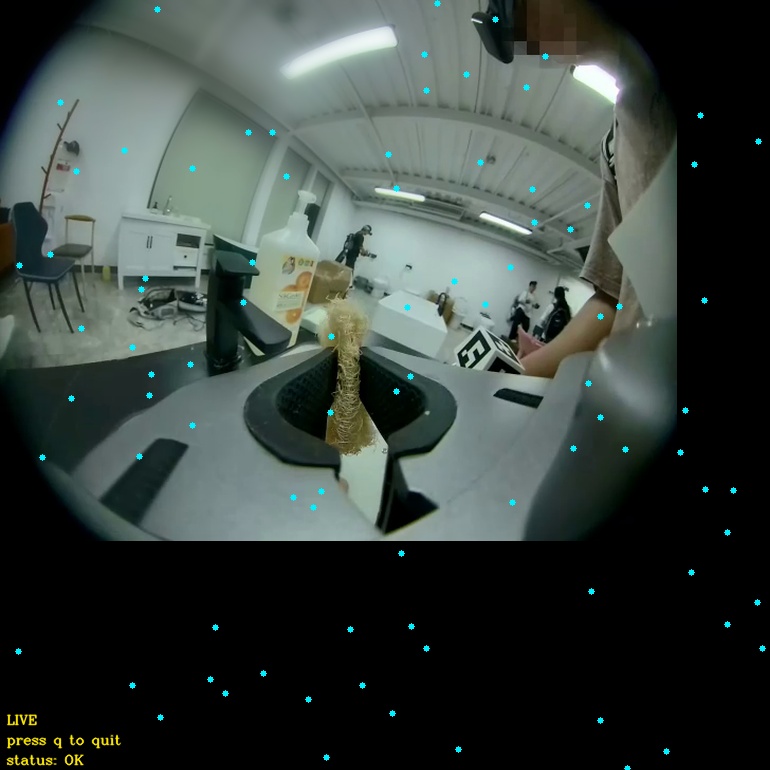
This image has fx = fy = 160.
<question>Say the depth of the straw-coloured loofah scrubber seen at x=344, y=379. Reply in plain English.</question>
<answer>Its depth is about 0.09 m.</answer>
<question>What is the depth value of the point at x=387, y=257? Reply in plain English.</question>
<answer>4.55 m, roughly.</answer>
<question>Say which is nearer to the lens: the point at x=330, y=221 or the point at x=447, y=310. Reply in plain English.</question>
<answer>I'd say the point at x=447, y=310.</answer>
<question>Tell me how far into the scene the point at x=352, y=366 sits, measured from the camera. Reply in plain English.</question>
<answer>Estimated at 0.09 m.</answer>
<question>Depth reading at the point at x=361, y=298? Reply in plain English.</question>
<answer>The camera is 3.76 m from the point at x=361, y=298.</answer>
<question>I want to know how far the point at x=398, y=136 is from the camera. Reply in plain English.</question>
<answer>Estimated at 2.01 m.</answer>
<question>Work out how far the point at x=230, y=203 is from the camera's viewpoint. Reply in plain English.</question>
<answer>The depth is 2.19 m.</answer>
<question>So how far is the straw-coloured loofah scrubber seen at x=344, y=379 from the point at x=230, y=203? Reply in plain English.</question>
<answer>It comes to 3.03 m.</answer>
